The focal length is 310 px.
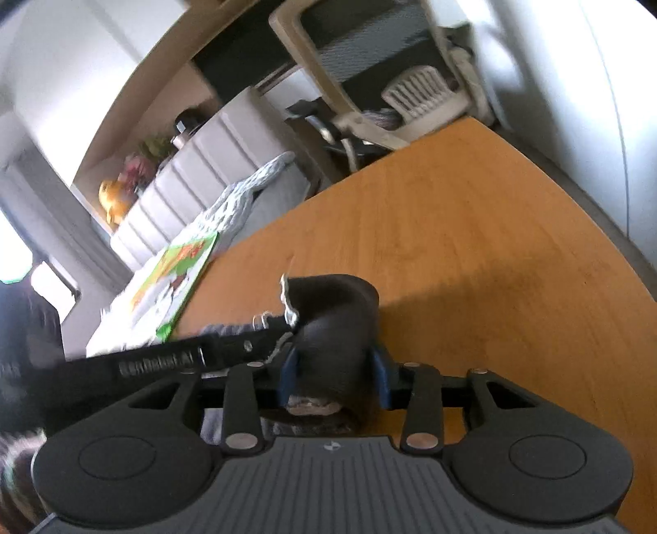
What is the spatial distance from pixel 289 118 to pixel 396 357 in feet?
4.184

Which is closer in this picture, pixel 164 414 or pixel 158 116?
pixel 164 414

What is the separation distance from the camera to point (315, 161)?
1.318 meters

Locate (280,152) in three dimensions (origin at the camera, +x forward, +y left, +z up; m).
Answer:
(1.184, 0.220, 0.533)

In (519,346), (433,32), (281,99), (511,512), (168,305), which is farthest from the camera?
(281,99)

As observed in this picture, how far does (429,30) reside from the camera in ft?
2.073

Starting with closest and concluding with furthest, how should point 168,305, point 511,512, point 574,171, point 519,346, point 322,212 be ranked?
1. point 511,512
2. point 519,346
3. point 322,212
4. point 168,305
5. point 574,171

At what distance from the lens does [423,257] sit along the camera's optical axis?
21.6 cm

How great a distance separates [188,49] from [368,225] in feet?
5.529

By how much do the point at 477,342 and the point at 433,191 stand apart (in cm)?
17.3

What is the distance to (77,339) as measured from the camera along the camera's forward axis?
1.846 metres

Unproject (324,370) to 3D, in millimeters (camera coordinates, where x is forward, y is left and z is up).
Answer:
(123, 4, -37)

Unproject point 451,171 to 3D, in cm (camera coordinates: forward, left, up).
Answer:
(27.6, -11.7, 10.9)

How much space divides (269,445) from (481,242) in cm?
18.6

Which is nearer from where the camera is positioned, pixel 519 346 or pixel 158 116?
pixel 519 346

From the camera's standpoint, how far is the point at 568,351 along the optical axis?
0.107m

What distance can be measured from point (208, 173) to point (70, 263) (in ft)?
5.955

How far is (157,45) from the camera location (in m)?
0.913

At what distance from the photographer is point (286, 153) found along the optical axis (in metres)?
1.103

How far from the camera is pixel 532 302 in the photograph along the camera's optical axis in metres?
0.137

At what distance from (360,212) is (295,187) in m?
0.810

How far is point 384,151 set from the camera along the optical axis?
2.535 feet

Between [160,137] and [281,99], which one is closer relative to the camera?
[281,99]
